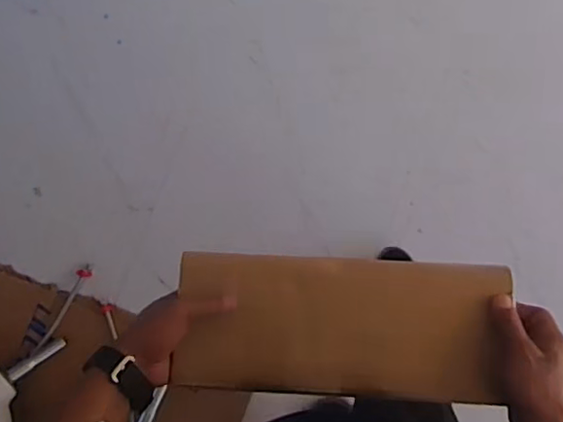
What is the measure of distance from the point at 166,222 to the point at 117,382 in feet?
3.483

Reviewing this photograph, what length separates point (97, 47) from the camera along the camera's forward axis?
1.599 m

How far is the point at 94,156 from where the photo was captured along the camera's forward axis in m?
1.612

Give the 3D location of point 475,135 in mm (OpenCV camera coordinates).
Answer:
(499, -193, 1549)

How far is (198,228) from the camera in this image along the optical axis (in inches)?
63.87

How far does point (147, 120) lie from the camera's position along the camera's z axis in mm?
1591

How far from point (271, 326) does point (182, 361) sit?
0.319 feet

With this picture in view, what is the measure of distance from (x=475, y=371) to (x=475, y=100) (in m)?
1.062

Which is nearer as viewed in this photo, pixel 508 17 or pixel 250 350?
pixel 250 350

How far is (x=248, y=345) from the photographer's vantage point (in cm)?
61.1

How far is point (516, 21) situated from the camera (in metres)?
1.543

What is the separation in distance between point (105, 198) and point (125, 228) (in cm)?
10.0

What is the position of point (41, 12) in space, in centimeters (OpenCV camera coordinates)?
(-64.5, -53.4, 161.0)

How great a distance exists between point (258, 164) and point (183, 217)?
24.7 centimetres

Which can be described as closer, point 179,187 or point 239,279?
point 239,279

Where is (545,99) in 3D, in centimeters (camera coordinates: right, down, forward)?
(68.3, -28.7, 155.9)

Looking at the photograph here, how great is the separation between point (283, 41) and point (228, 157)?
1.100 feet

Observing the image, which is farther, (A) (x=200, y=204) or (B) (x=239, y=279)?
(A) (x=200, y=204)

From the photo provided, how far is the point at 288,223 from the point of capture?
1626 mm

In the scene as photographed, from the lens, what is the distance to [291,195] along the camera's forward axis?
5.329ft

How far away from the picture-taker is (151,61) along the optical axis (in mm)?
1599
